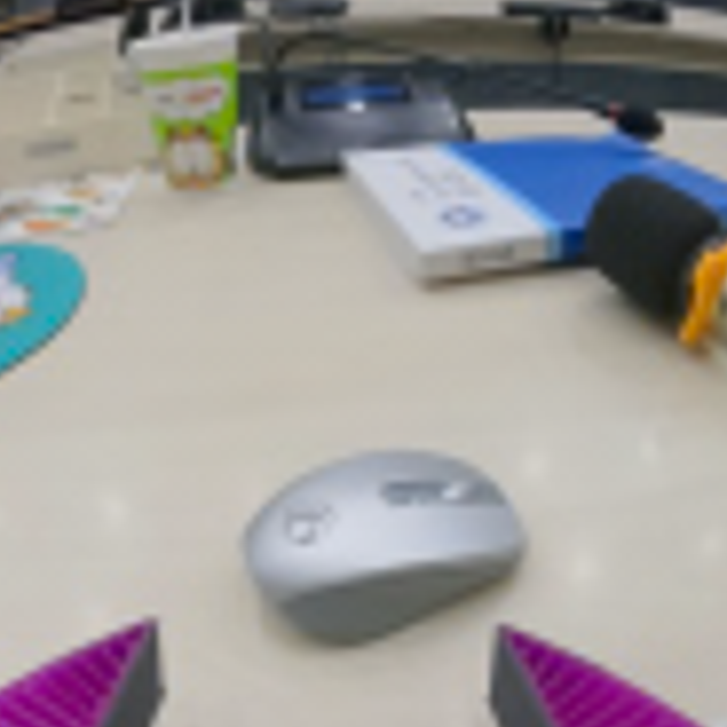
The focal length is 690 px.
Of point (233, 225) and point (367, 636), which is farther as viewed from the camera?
point (233, 225)

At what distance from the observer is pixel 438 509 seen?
0.233m

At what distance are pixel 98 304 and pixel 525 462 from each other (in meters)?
0.280

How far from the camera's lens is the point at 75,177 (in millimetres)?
633

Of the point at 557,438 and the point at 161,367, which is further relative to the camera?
the point at 161,367

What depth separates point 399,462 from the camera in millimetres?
251

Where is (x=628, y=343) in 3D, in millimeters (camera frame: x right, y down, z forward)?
(148, -12, 366)

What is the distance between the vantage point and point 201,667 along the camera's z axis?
21.2 cm

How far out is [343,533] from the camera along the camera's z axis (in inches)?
8.73

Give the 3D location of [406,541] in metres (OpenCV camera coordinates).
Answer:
(0.015, 0.058, 0.220)

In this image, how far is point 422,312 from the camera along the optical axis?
0.397 metres

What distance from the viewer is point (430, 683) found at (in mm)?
207

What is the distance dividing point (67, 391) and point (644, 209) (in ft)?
1.070

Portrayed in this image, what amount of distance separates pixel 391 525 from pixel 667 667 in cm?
11.0

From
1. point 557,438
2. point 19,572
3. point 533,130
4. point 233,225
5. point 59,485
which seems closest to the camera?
point 19,572

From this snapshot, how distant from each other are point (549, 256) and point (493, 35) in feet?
4.700

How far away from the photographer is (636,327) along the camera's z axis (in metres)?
0.380

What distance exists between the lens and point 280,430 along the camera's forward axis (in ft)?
1.027

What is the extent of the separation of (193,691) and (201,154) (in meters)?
0.437

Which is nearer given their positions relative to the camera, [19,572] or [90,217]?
[19,572]

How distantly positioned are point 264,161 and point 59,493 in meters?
0.388

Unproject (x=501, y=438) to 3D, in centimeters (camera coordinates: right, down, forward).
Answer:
(6.2, 3.3, 30.5)

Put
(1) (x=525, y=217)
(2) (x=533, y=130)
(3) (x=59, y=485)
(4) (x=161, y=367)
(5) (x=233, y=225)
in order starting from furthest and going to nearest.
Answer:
(2) (x=533, y=130) > (5) (x=233, y=225) > (1) (x=525, y=217) > (4) (x=161, y=367) > (3) (x=59, y=485)
